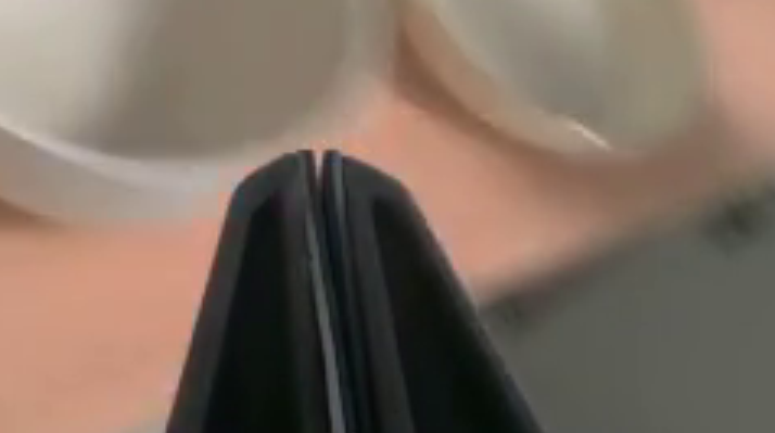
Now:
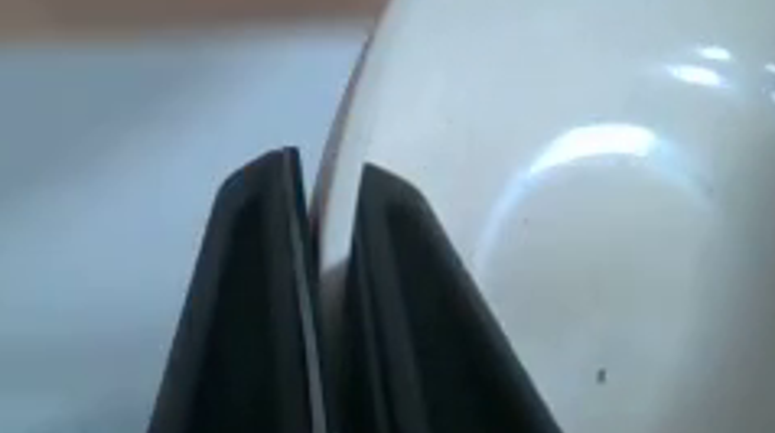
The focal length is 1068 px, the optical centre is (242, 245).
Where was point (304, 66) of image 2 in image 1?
out of view
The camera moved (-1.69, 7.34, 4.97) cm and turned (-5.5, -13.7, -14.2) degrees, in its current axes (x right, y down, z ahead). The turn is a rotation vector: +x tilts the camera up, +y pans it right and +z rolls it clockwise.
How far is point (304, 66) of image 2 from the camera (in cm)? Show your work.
Match in image 1: out of view, so can't triangulate
Estimated depth: about 24.6 cm
